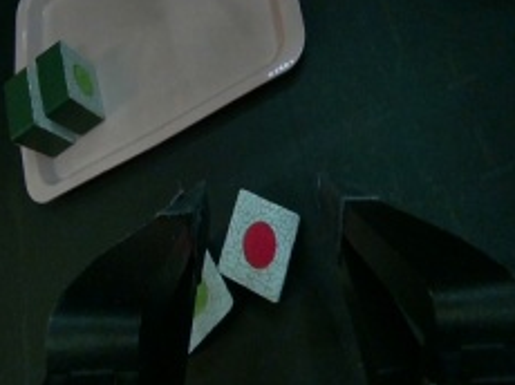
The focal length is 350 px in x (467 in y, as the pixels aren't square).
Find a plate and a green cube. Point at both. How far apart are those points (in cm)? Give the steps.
Plate: at (186, 5), depth ≈ 25.8 cm
Green cube: at (68, 83), depth ≈ 23.3 cm
Difference across the image ≈ 8.8 cm
Depth difference = 25.8 - 23.3 = 2.5 cm
Total distance = √(difference across the image² + depth difference²) = √(8.8² + 2.5²) = 9.1 cm
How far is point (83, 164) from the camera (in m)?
0.258
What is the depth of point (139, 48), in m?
0.263
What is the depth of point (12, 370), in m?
0.241
